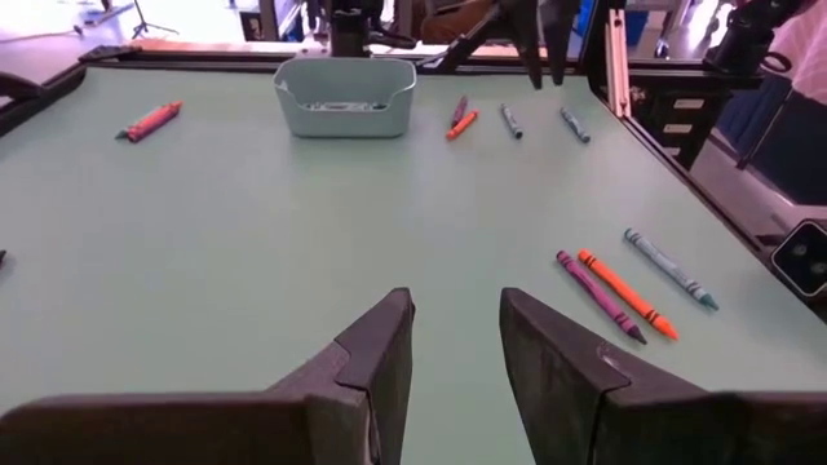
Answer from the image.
As pictured, is the orange crayon at (596, 265) to the right or the left of the gripper fingers? right
Work out the camera-relative left/right, up/down and forward/back move that takes the orange crayon at (596, 265) to the spot where the blue-grey crayon at (638, 240) is. Use millimeters. right: 47 millimeters, up: 19 millimeters and forward: 26 millimeters
